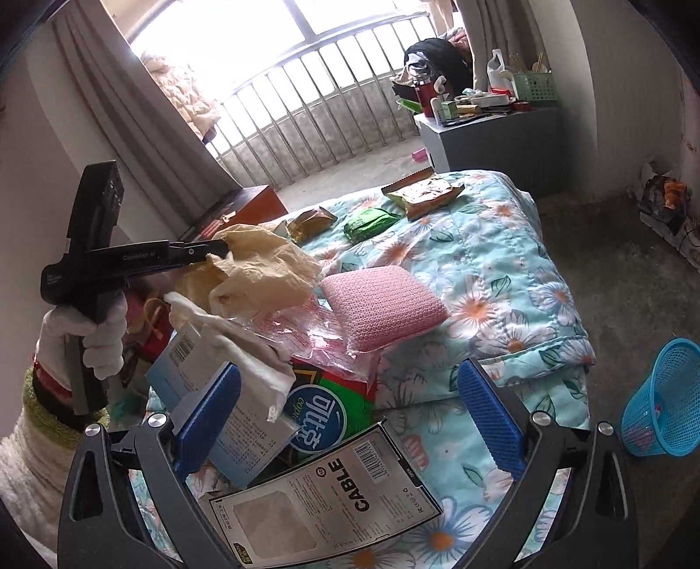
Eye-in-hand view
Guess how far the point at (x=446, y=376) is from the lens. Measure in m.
0.191 metres
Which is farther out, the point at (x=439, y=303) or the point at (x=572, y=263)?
the point at (x=572, y=263)
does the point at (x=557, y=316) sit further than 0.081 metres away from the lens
yep
